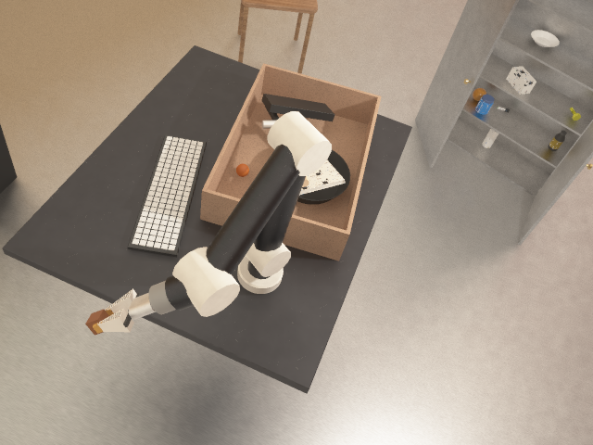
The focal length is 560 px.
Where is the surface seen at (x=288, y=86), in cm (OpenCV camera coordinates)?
(-2.7, -45.3, 186.9)

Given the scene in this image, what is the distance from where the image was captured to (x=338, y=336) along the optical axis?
2.438 metres

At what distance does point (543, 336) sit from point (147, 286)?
78.17 inches

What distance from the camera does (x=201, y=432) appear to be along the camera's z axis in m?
2.084

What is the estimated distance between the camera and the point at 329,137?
1.838 m

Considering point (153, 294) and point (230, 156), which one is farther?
point (230, 156)

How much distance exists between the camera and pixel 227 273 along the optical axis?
1.039 metres

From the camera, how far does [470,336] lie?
100.76 inches

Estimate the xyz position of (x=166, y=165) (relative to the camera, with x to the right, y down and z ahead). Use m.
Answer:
(-0.382, -0.167, 1.622)

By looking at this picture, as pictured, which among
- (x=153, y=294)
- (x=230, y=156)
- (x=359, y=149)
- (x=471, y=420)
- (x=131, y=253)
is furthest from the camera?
(x=471, y=420)

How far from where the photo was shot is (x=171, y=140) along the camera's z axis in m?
1.694

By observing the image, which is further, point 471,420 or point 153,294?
point 471,420

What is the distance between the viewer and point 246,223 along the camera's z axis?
104.9 centimetres

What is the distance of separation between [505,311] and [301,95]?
1504 mm

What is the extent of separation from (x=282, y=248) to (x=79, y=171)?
66.6cm

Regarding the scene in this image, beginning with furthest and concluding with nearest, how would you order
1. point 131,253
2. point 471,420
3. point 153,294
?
point 471,420, point 131,253, point 153,294

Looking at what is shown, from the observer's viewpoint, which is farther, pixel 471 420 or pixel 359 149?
pixel 471 420

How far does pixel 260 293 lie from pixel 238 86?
2.728ft

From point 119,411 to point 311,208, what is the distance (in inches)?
44.24

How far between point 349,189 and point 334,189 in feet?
0.169

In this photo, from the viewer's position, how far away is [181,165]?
1634 mm

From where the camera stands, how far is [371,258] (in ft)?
8.980

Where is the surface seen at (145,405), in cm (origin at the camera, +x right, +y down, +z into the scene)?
(-57.7, 69.7, 210.7)
